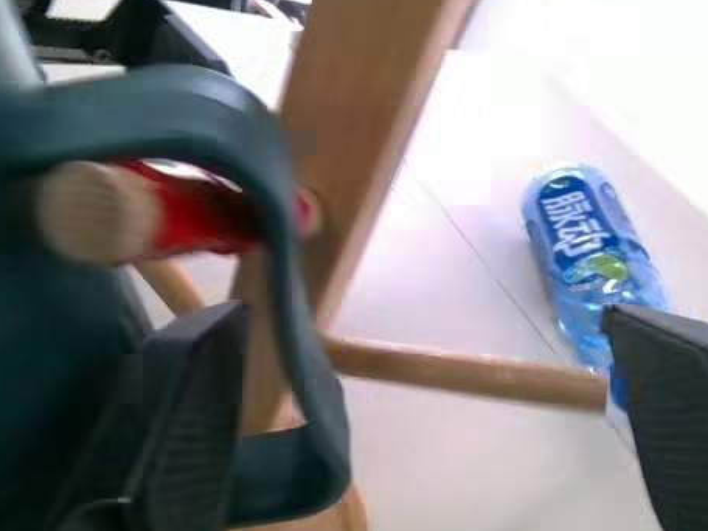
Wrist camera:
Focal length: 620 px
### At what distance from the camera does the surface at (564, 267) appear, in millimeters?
398

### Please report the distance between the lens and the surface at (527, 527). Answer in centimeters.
29.6

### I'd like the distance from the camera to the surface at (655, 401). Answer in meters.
0.084

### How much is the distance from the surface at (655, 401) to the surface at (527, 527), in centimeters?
24.1

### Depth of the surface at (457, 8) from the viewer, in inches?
4.1

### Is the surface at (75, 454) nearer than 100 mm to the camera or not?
yes

